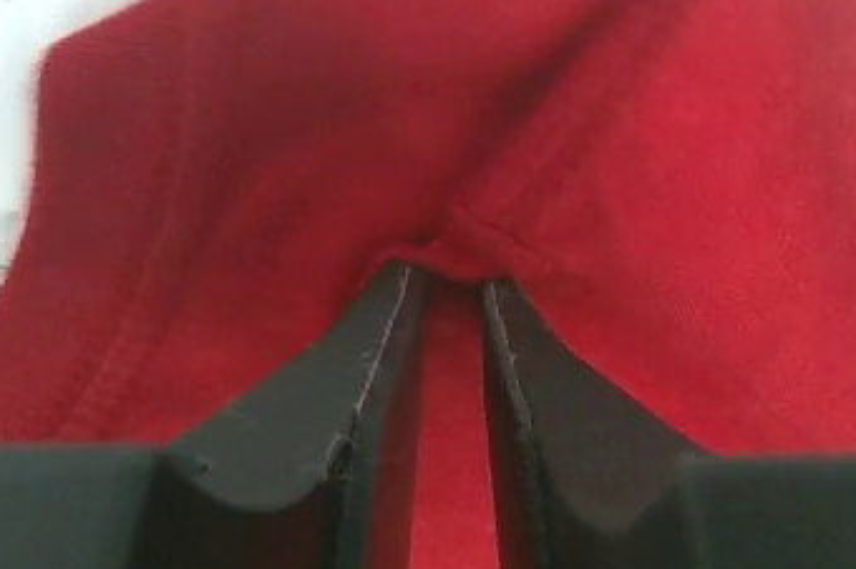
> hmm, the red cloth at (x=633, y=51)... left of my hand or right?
right
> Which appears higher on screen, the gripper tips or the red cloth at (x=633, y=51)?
the red cloth at (x=633, y=51)
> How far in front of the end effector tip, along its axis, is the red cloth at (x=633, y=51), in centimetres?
2.2
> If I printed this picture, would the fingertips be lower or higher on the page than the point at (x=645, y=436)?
higher
